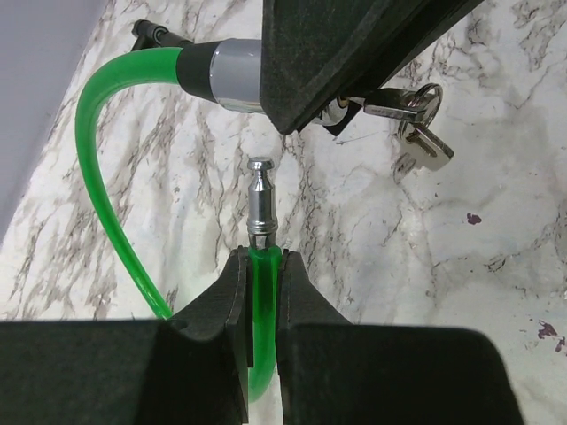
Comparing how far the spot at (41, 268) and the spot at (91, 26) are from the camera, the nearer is the spot at (41, 268).
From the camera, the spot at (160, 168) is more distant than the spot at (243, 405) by 31.0 centimetres.
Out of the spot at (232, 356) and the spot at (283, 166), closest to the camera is the spot at (232, 356).
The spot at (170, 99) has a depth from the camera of 41.5 centimetres.
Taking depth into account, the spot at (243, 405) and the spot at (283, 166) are 25.8 centimetres apart.
